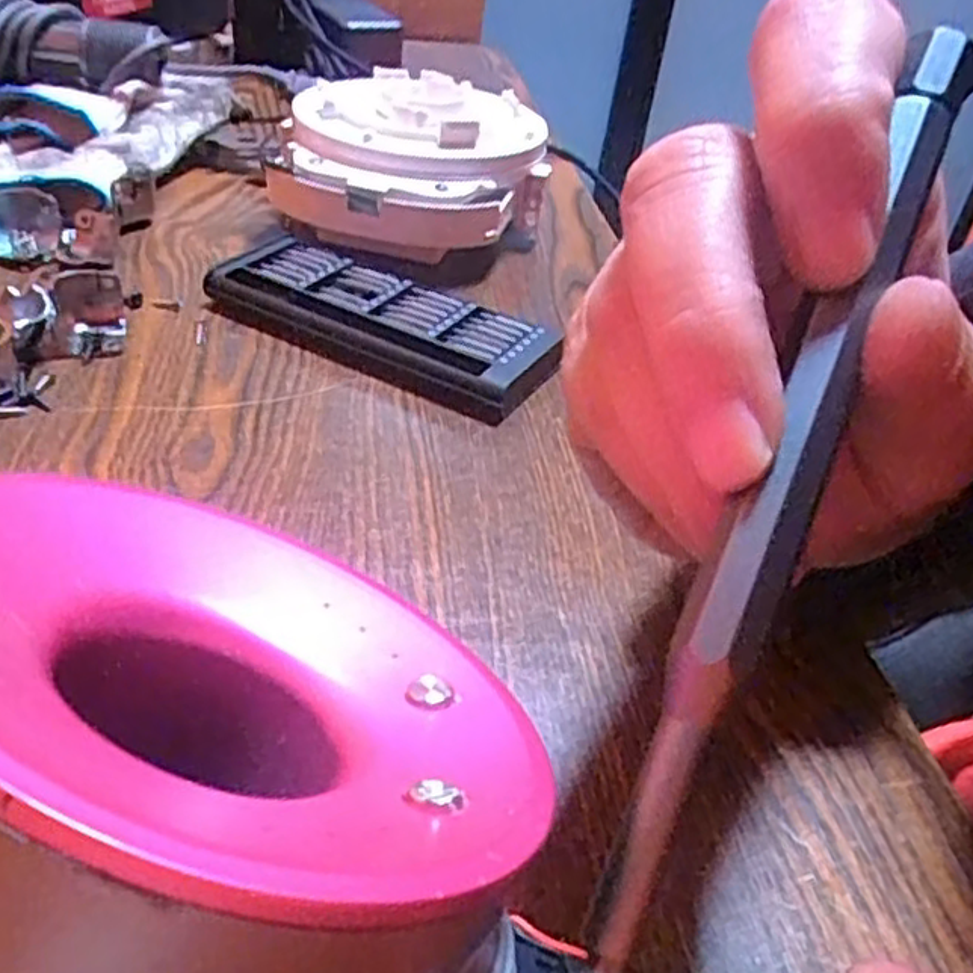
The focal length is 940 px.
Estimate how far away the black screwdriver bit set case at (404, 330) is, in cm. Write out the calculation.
Endpoints: (214, 266), (538, 387)
True span ≈ 15.8 cm
Span in the image = √((538 - 214)² + (387 - 266)²) = 346 px
Depth = focal length × true span / span in the image = 940 × 15.8 / 346 = 42.9 cm
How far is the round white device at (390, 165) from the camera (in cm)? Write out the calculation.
Endpoints: (264, 167), (551, 167)
True span ≈ 15.9 cm
Span in the image = 551 - 264 = 287 px
Depth = focal length × true span / span in the image = 940 × 15.9 / 287 = 52.1 cm
